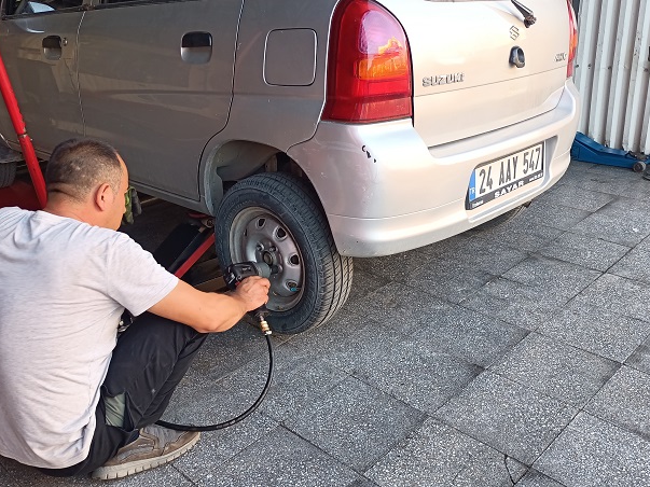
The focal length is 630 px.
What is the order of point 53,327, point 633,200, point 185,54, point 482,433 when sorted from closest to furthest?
1. point 53,327
2. point 482,433
3. point 185,54
4. point 633,200

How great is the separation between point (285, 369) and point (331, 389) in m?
0.24

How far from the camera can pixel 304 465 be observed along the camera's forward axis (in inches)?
76.7

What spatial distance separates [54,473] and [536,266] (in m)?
2.38

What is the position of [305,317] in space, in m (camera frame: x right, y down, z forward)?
(-0.08, 0.29, 2.52)

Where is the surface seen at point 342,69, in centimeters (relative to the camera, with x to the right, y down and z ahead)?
(6, -58, 210)

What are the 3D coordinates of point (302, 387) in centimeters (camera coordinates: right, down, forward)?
(-8, 53, 234)

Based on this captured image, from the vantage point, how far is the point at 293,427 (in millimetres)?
2126

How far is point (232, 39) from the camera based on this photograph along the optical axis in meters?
2.40

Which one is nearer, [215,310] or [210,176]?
[215,310]

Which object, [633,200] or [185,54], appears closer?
[185,54]

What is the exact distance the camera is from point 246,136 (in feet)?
8.01

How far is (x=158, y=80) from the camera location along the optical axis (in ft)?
8.91

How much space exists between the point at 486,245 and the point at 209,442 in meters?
1.99

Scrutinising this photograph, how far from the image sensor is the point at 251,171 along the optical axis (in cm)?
267

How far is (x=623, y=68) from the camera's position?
4732 millimetres

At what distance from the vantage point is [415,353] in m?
2.51

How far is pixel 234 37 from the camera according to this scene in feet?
7.84

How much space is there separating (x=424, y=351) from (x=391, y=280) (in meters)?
0.65

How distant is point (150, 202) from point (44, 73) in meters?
1.10

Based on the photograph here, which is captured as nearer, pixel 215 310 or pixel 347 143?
pixel 215 310

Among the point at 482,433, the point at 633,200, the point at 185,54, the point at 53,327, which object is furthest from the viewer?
the point at 633,200

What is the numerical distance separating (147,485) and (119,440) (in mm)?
204
